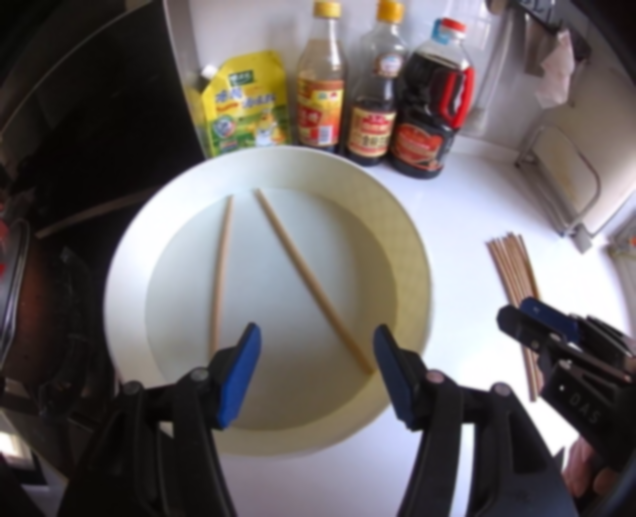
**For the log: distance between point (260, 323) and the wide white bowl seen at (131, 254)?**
It's about 150 mm.

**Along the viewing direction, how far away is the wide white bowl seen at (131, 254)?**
Close to 193 mm.

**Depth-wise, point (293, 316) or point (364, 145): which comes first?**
That would be point (293, 316).

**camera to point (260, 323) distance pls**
It's about 209 mm away.

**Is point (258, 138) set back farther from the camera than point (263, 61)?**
yes

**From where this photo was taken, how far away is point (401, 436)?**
Approximately 180 mm.

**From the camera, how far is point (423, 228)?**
Approximately 297 mm.

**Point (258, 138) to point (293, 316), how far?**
About 264 mm, straight-line.

